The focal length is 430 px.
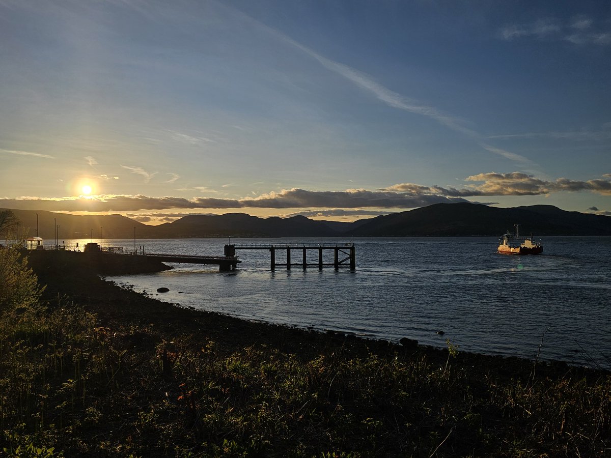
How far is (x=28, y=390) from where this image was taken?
25.7 ft

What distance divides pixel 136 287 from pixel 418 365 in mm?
41932

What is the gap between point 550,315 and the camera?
93.6 ft

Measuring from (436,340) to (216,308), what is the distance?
17441mm

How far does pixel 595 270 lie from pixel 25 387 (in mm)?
75221

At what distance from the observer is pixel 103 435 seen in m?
6.58

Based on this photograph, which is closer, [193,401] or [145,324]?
[193,401]

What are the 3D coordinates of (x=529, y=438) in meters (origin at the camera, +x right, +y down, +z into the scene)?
(3.40, 3.18, 6.48)

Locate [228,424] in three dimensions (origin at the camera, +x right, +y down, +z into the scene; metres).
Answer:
(-1.21, 3.08, 6.74)

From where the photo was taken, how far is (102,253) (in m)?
68.1

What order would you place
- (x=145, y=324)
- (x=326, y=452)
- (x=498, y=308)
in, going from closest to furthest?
(x=326, y=452), (x=145, y=324), (x=498, y=308)

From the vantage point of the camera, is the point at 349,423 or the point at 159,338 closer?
the point at 349,423

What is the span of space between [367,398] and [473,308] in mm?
26128

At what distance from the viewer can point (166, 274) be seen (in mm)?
63938

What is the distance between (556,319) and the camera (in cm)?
2684

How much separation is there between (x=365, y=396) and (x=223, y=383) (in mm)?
2857

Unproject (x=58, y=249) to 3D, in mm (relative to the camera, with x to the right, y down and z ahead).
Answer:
(-38329, 3204, 66500)

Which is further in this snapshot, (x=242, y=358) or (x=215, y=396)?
(x=242, y=358)

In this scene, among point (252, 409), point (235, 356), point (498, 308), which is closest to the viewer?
point (252, 409)

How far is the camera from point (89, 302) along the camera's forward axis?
29.2 meters

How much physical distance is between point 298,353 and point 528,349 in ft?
35.6

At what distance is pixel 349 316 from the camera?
28.9 metres

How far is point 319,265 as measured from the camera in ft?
233
